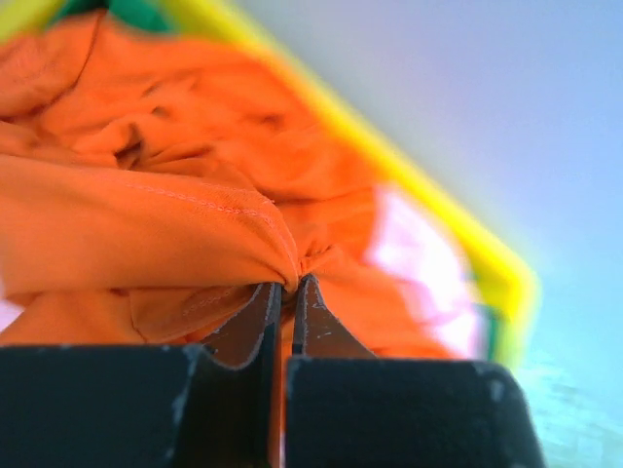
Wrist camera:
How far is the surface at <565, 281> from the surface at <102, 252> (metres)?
0.319 m
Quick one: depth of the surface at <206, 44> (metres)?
0.208 m
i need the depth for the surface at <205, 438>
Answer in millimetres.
42 mm
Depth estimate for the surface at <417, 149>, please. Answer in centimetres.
26.4 cm
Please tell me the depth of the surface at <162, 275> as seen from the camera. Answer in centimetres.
14.6 cm
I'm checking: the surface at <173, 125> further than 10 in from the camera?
no
